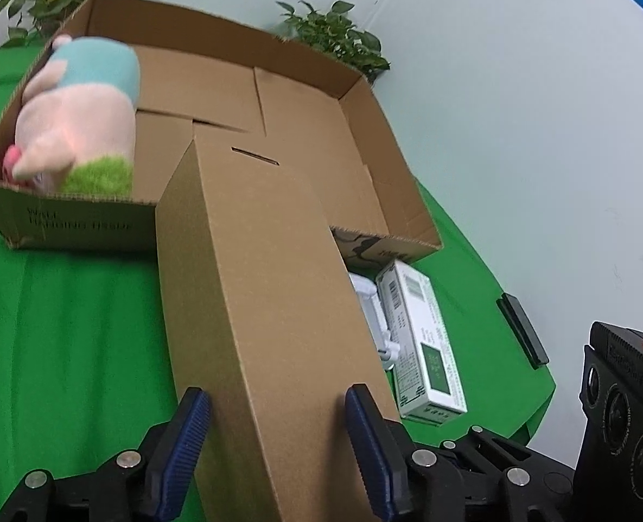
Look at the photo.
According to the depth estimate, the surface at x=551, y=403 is 607 millimetres from the camera.
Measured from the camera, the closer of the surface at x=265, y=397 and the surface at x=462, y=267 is the surface at x=265, y=397.
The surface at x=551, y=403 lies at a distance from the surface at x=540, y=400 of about 205 millimetres.
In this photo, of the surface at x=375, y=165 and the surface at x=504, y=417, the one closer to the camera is the surface at x=504, y=417.
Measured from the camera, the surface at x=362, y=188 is 477 millimetres away.
